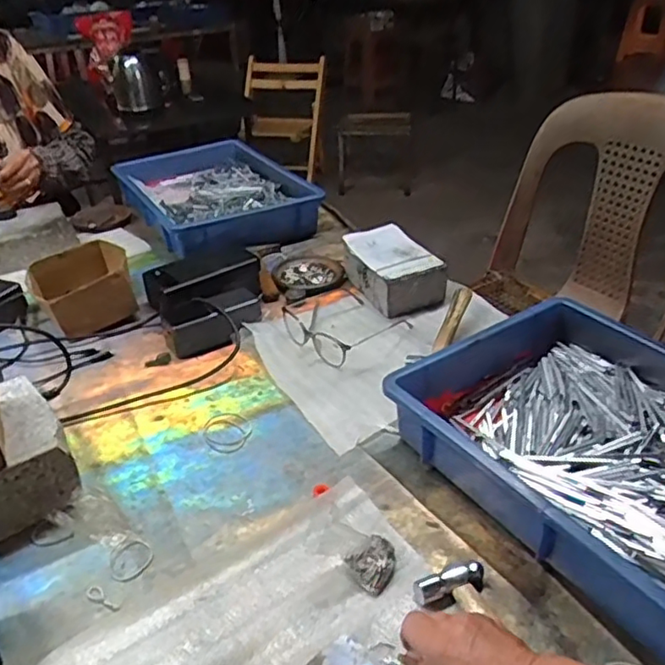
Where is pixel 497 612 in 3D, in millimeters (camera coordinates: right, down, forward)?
(133, 224, 499)

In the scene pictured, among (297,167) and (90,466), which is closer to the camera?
(90,466)

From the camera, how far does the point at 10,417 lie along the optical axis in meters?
0.605

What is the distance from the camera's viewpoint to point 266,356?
0.788 metres

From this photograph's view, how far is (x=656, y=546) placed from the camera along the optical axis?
0.492 m

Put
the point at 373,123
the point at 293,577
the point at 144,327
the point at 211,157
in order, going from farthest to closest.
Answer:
1. the point at 373,123
2. the point at 211,157
3. the point at 144,327
4. the point at 293,577

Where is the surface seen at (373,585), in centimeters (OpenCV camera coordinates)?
(3.4, 21.0, 51.7)

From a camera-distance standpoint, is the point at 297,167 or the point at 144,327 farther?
the point at 297,167

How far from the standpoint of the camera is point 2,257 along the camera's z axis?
994 millimetres

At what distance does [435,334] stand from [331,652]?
1.466ft

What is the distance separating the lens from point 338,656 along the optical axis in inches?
16.81

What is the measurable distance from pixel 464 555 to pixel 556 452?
0.477ft

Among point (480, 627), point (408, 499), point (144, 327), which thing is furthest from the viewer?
point (144, 327)

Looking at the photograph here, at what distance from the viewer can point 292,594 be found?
1.689ft

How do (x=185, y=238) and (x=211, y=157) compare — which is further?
(x=211, y=157)

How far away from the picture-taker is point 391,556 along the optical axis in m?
0.532

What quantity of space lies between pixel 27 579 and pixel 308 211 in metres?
0.701

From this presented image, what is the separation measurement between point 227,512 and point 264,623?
12.9 centimetres

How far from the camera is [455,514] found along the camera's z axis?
0.575 metres

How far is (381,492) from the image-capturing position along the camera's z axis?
1.993ft

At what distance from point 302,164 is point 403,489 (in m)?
1.966

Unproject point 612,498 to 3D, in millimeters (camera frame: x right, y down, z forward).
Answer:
(244, 145, 541)

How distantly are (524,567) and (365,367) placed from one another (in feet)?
1.050
